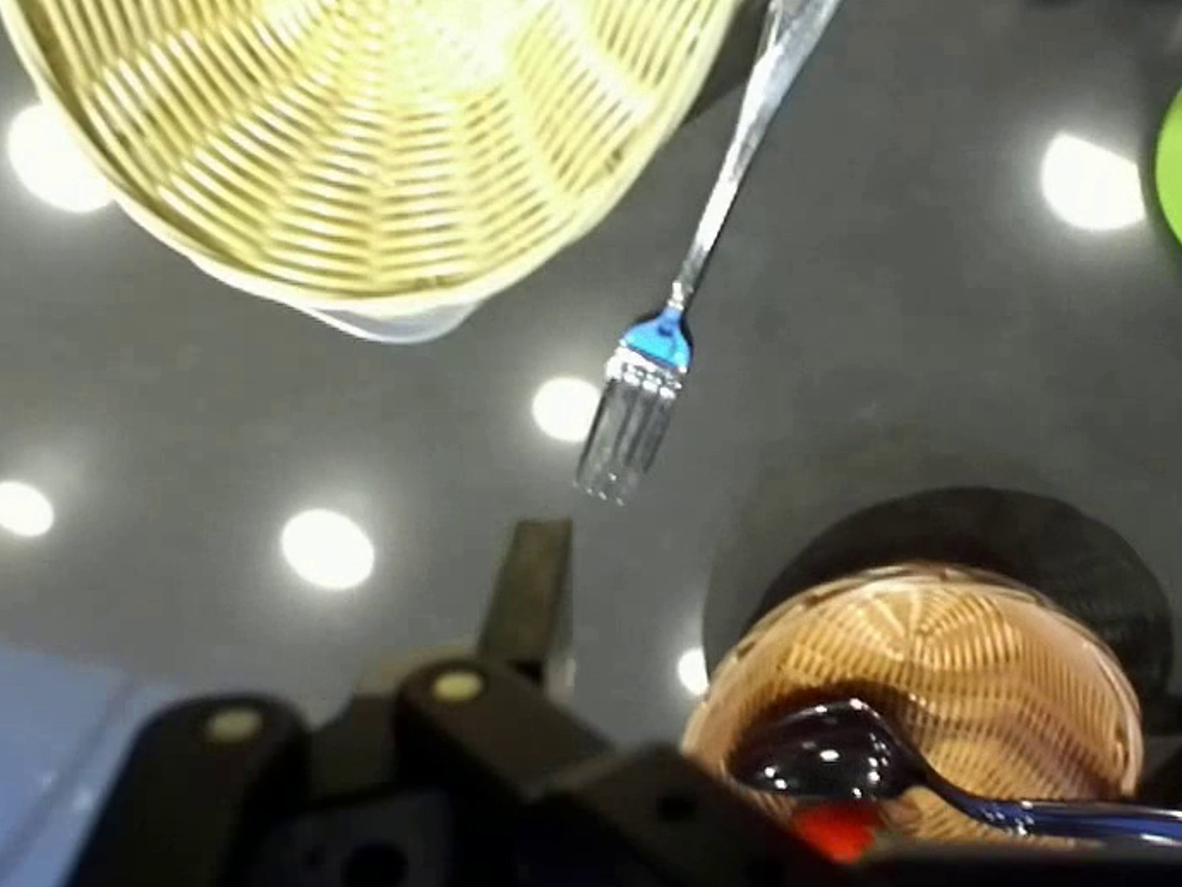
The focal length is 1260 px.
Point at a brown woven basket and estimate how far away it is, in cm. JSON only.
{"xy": [937, 633], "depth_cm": 48.3}
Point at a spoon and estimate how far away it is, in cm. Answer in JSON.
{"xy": [831, 750], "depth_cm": 48.9}
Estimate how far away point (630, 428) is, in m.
0.459
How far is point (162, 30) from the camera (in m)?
0.323
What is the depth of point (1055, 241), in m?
0.398
